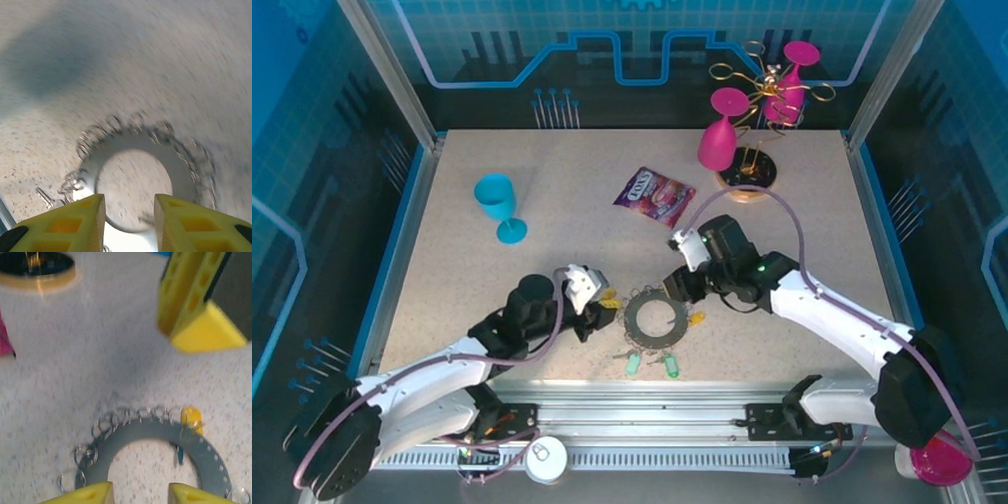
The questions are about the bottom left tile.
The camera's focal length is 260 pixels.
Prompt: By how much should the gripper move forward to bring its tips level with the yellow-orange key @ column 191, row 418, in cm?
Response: 18.7cm

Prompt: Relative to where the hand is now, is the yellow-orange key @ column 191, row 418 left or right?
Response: right

